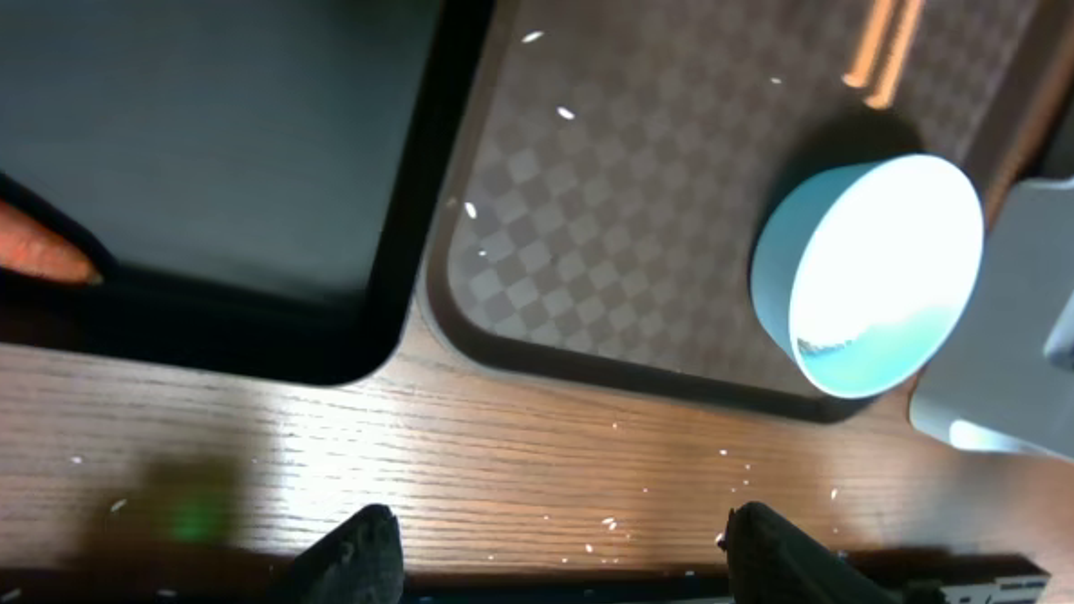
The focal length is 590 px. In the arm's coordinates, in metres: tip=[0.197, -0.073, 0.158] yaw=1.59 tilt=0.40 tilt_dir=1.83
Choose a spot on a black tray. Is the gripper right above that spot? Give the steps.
Black tray: at (216, 134)
Where the gripper would land: (418, 300)
Gap right in the picture ≈ -0.058 m
Gap up in the picture ≈ 0.054 m
Picture right, in the arm's axes = (cos(yaw), sin(yaw)) = (cos(1.59), sin(1.59)) = (-0.019, 1.000)
Picture up, in the arm's axes = (-sin(yaw), cos(yaw)) = (-1.000, -0.019)
Move = gap right * picture right + gap up * picture up = -0.058 * (-0.019, 1.000) + 0.054 * (-1.000, -0.019) = (-0.053, -0.059) m
Goal = tip + move = (0.197, -0.073) + (-0.053, -0.059) = (0.144, -0.132) m
Distance to move = sqrt((-0.053)^2 + (-0.059)^2) = 0.079 m
Lined up (within 0.02 m)? 0.079 >= 0.02, so no
